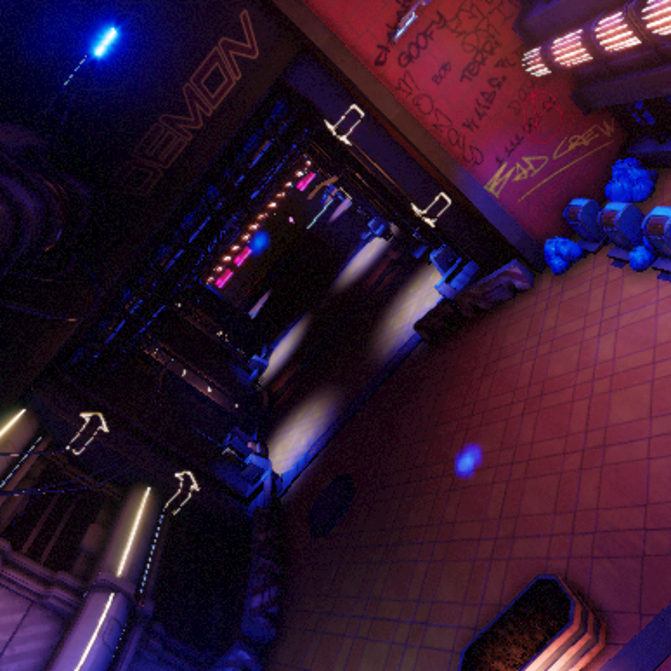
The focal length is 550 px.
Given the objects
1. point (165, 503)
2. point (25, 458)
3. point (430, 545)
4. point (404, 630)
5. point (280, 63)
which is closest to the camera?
point (404, 630)

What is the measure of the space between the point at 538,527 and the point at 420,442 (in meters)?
5.41

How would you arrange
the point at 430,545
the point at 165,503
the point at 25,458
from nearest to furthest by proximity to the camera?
the point at 430,545 < the point at 25,458 < the point at 165,503

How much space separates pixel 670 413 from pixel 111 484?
54.7 feet

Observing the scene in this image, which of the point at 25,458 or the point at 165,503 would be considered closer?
the point at 25,458

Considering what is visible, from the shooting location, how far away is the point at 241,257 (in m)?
66.8

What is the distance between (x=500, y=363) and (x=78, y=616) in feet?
40.7

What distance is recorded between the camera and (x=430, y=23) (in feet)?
46.6

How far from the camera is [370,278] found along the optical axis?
3019 cm

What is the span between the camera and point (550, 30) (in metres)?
13.5

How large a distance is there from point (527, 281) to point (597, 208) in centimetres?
273

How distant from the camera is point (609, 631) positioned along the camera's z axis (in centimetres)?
820

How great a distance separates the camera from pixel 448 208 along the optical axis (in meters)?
17.8

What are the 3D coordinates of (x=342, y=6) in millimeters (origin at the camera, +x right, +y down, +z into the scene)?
(193, -8197, 13838)

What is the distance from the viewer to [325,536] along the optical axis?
1648 cm

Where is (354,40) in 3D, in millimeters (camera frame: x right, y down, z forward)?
(504, -7474, 14094)

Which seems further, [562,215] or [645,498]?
[562,215]

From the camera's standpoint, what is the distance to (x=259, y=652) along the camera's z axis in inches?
590

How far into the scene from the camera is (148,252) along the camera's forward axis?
19.5m

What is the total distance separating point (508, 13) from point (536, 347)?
8.74 m

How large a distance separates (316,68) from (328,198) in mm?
49334

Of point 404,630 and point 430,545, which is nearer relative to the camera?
point 404,630

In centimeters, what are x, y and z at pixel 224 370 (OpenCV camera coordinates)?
(-671, 213, 3395)
